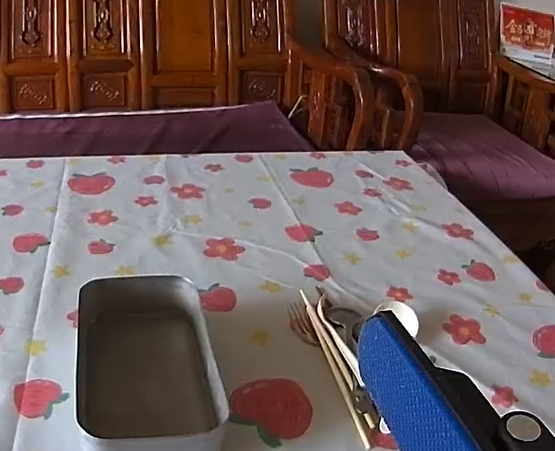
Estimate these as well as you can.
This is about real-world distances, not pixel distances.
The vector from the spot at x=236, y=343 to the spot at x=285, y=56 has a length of 120.1 cm.
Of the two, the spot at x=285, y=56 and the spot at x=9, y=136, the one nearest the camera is the spot at x=9, y=136.
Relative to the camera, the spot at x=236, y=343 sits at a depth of 53.9 cm.
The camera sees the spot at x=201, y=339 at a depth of 50.4 cm.
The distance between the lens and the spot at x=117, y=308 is 53.1 cm.
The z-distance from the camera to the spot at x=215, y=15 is 146.4 cm.
